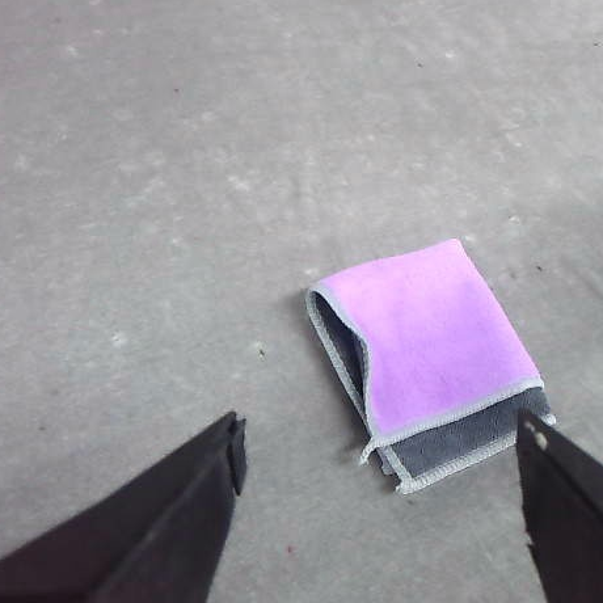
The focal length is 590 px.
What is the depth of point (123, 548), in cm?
7.7
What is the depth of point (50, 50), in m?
0.470
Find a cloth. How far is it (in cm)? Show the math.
Pixel: (433, 363)
Opposite edges: (392, 258), (468, 464)
Size in pixels = √((468 − 392)² + (464 − 258)²) = 220 px
Actual size ≈ 13.5 cm
Depth = focal length × actual size ÷ size in pixels = 590 × 13.5 ÷ 220 = 36.2 cm
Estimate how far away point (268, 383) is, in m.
0.348
